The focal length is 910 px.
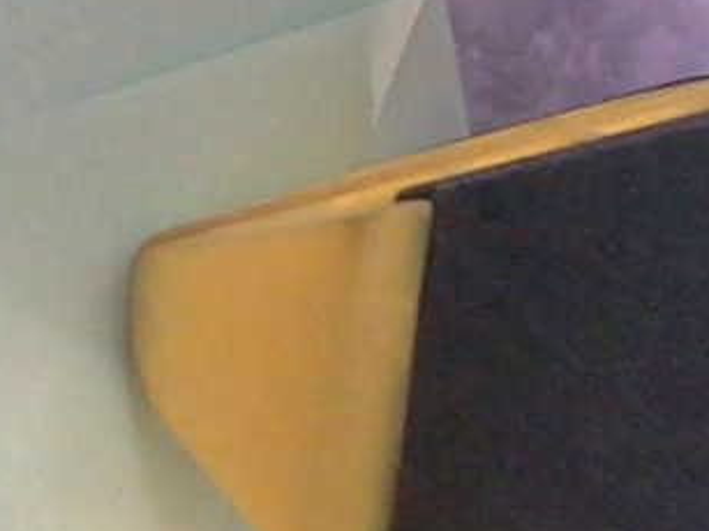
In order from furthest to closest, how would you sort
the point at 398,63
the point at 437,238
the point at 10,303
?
the point at 398,63, the point at 10,303, the point at 437,238

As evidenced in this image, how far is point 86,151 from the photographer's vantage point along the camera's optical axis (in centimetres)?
9.2

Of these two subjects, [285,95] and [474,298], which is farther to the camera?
[285,95]

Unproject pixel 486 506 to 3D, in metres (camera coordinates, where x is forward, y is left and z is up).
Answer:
(0.066, -0.010, -0.018)

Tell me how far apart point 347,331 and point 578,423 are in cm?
1.8

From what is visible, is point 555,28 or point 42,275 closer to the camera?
point 42,275

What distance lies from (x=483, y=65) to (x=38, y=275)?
67 mm

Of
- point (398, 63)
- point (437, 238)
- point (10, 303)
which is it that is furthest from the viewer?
point (398, 63)

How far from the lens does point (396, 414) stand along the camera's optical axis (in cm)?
6.7

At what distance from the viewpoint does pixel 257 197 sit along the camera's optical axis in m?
0.106

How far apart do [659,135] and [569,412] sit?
2.0cm

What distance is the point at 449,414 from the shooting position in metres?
0.066

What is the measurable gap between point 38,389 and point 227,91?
3.8 centimetres

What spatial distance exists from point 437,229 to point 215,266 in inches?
0.95

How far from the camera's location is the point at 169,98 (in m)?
0.097

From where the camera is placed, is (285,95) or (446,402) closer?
(446,402)

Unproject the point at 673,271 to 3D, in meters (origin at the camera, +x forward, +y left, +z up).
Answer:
(0.062, -0.021, -0.001)

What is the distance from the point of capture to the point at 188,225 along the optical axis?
10.0 centimetres

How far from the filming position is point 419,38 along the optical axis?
11.8 centimetres

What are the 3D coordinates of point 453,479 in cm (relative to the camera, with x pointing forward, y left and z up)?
(6.6, -0.7, -1.6)

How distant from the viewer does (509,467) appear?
0.066m

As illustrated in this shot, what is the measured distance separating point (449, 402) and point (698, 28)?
116 mm

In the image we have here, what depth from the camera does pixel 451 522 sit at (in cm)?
6.7
